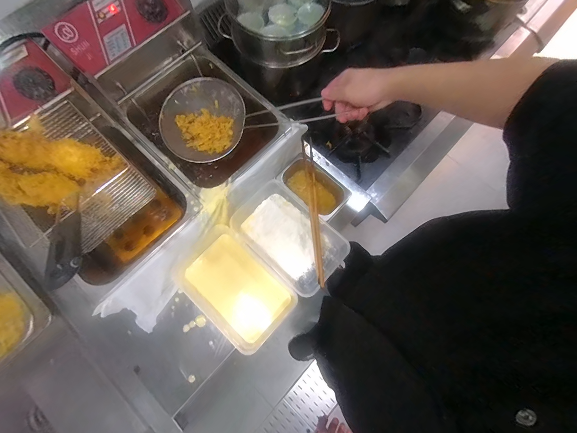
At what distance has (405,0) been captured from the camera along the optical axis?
0.832 metres

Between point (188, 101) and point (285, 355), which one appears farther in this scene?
point (285, 355)

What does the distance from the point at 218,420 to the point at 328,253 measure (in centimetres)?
121.7

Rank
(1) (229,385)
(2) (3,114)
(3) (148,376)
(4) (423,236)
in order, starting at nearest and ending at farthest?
(4) (423,236), (2) (3,114), (3) (148,376), (1) (229,385)

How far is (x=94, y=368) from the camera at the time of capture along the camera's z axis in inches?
23.38

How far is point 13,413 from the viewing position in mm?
886

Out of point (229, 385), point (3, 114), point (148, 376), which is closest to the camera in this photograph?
point (3, 114)

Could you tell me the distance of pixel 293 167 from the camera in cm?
67.6

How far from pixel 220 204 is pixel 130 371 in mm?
443

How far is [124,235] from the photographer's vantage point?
2.005 ft

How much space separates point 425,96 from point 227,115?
0.437 meters

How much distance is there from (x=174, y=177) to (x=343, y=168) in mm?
443

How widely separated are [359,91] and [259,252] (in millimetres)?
402

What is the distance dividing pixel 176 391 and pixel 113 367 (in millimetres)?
159

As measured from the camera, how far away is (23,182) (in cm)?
41.5

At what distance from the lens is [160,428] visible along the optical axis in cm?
56.6

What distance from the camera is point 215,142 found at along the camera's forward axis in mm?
609

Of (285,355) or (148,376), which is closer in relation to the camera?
(148,376)

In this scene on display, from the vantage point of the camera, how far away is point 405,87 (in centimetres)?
40.8

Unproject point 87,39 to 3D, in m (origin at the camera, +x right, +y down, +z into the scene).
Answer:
(-0.387, -0.341, 0.496)

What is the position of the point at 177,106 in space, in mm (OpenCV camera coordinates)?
(-274, -273, 636)

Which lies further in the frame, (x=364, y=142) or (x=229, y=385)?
(x=229, y=385)

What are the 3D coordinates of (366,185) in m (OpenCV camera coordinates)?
(0.223, -0.088, 0.734)
